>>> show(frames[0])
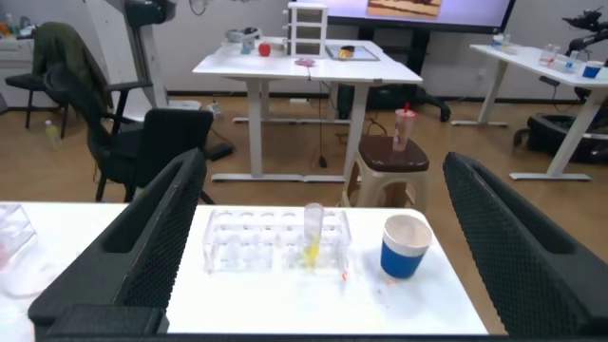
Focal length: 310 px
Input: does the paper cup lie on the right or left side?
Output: right
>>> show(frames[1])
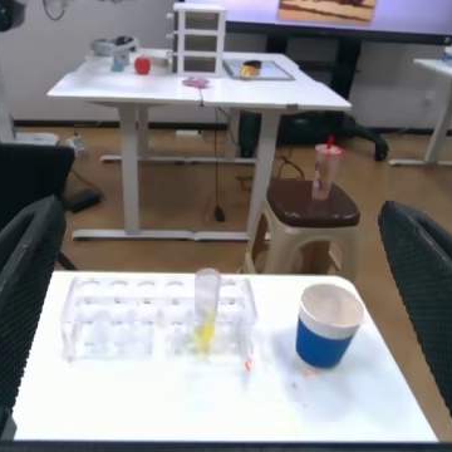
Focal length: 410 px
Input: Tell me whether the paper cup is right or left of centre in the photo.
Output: right
